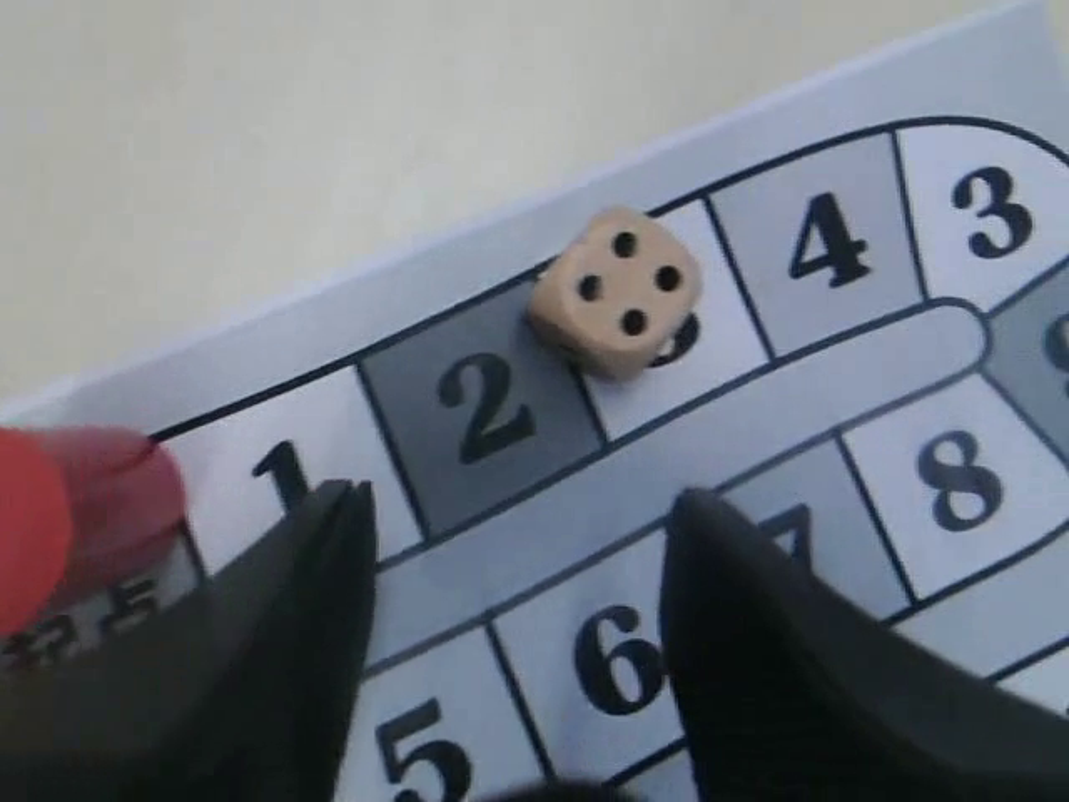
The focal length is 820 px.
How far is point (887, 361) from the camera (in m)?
0.20
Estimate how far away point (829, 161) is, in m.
0.20
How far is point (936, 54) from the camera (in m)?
0.21
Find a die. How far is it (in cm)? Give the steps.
Position in the image: (622, 288)
Edge pixels: (563, 251), (669, 338)
Size in the image = sqrt((669 - 563)^2 + (338 - 251)^2) = 137 px
Physical size ≈ 2.8 cm
Distance = focal length * physical size / size in the image = 820 * 2.8 / 137 = 16.8 cm
